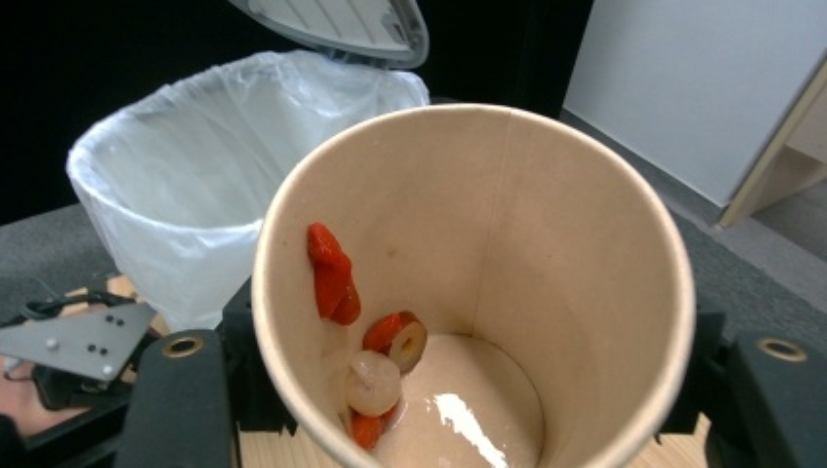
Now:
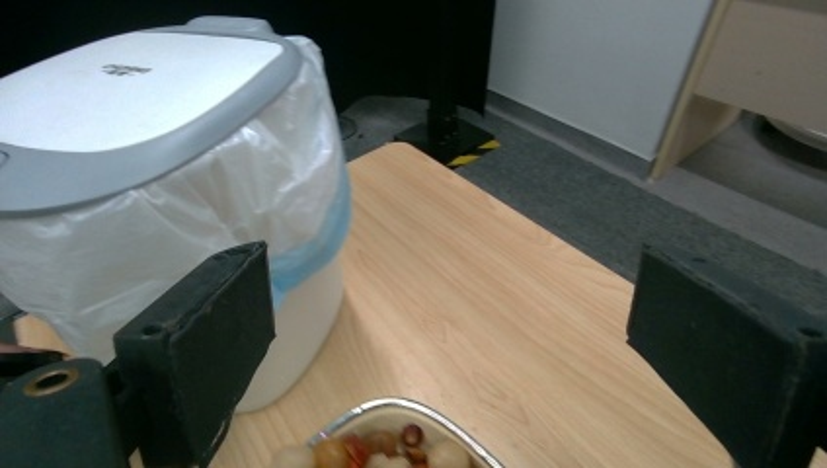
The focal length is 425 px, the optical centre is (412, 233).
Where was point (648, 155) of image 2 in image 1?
[720, 200]
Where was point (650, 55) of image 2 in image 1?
[743, 98]
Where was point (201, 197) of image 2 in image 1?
hidden
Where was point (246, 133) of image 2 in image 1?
hidden
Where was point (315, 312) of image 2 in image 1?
hidden
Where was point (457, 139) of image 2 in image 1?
hidden
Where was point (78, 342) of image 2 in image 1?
hidden
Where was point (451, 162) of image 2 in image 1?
hidden
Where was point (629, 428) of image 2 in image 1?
out of view
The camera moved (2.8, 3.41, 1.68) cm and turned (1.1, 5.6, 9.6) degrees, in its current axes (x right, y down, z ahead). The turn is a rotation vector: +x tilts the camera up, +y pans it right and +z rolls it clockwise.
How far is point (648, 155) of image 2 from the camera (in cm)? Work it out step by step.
Same point in image 1: (720, 200)
Lens distortion: small
Corrected for the turn = (720, 200) rotated by (-1.1, -5.6, -9.6) degrees = (652, 166)
Disparity in y = 166 - 155 = 11 px
Pixels from centre = 166 - 233 = -67 px
Depth = (focal length * move down - pixels from centre * move ahead) / disparity = (425 * 3.41 - (-67) * 1.68) / 11 = (1449.25 - (-112.56)) / 11 = 1561.81 / 11 = 142.0 cm
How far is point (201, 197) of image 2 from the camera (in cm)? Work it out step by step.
Same point in image 1: hidden, so can't triangulate
Depth by eye ≈ 20.9 cm
